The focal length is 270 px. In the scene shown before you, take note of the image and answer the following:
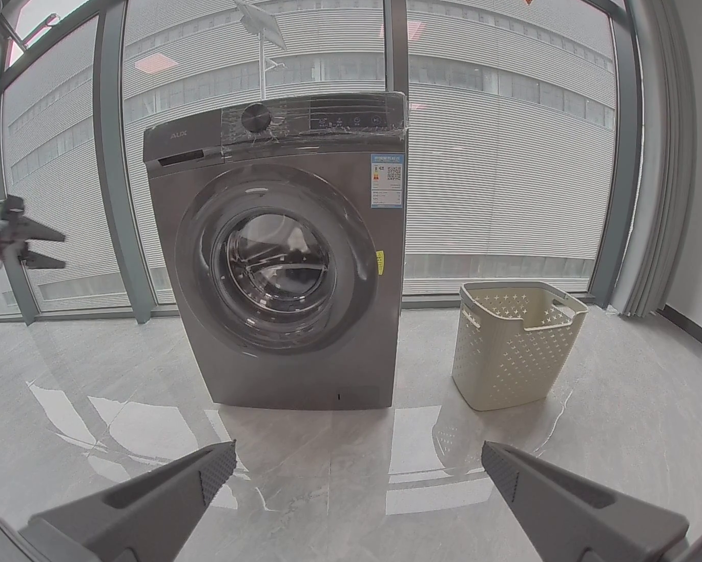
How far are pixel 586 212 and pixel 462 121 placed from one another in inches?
38.65

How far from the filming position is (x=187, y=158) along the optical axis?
0.505 meters

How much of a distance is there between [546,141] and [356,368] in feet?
4.877

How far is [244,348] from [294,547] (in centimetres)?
50.2

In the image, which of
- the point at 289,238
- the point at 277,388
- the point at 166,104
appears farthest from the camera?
the point at 166,104

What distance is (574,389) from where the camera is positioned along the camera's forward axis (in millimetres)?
763

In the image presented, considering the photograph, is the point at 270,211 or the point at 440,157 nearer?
the point at 270,211

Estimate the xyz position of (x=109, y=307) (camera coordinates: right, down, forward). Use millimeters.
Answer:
(-1678, 141, 1454)

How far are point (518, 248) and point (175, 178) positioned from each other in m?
1.597

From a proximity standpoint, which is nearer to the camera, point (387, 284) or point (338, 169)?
point (338, 169)

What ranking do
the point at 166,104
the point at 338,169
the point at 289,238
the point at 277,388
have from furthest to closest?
the point at 166,104, the point at 277,388, the point at 289,238, the point at 338,169

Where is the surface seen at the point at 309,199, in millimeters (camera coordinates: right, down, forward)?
(-86, -171, 549)

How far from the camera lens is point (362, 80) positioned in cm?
108.0

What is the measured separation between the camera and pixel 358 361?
690mm

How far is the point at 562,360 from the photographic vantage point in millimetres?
682

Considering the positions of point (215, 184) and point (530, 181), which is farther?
point (530, 181)

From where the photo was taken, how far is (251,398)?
753mm

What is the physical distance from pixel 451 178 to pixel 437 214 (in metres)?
0.186

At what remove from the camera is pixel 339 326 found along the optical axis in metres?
0.655

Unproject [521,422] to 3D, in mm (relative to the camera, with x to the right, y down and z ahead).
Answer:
(537, 429, 669)

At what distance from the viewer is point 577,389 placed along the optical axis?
0.762 m

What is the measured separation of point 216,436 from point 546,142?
76.26 inches

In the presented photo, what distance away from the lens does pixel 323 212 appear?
0.561 m
